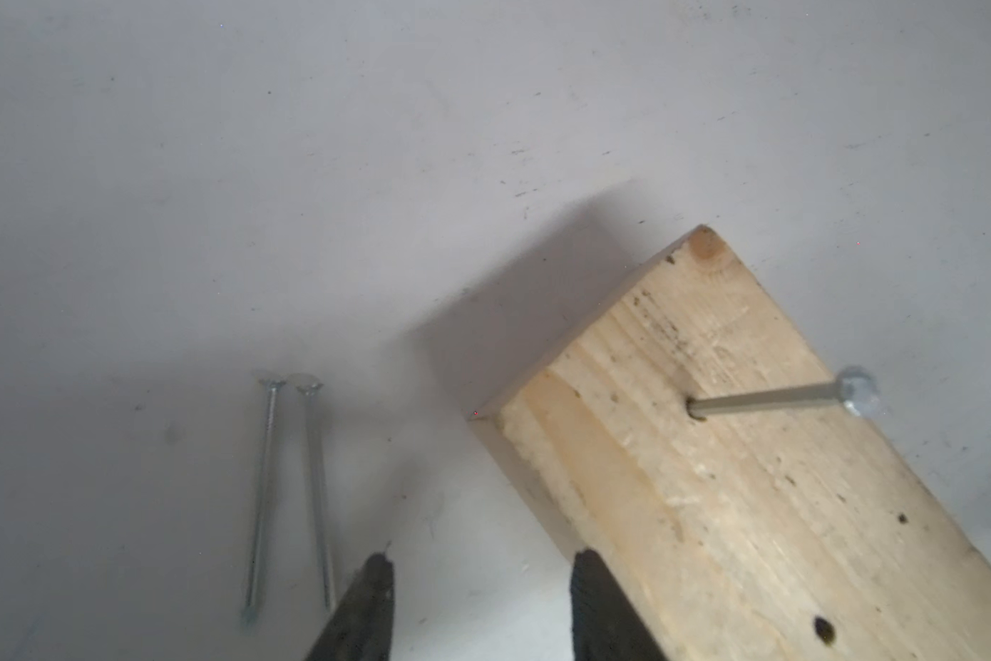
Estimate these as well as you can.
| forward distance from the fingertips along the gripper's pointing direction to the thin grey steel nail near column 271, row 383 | 1.9 inches |
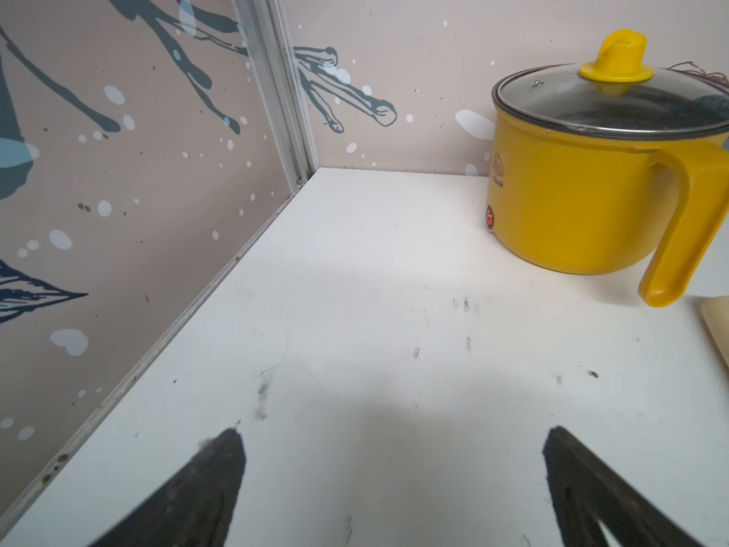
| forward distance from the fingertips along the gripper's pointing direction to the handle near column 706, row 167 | 4.3 inches |
